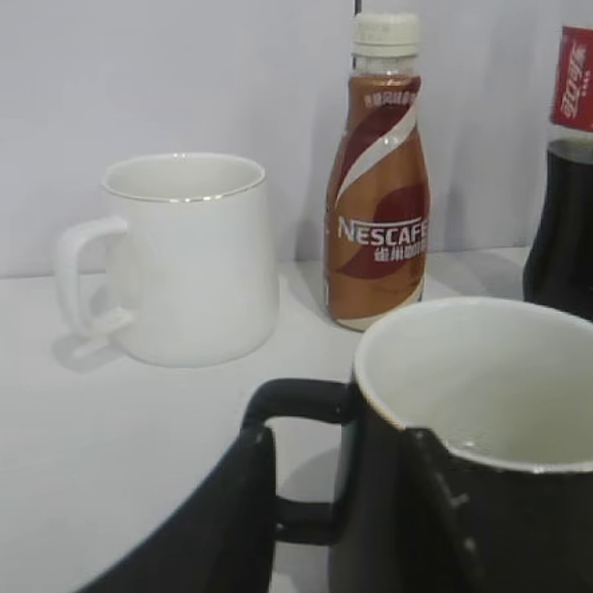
### sideways + vertical offset from gripper axis to the cup at (560,522)
1) 4.9 centimeters right, 2.3 centimeters down 2) 4.9 centimeters right, 2.3 centimeters up 3) 4.9 centimeters left, 2.3 centimeters down 4) 4.9 centimeters left, 2.3 centimeters up
1

### how far in front of the tool tip is the cup at (560,522), along the approach
(in cm)
1.4 centimeters

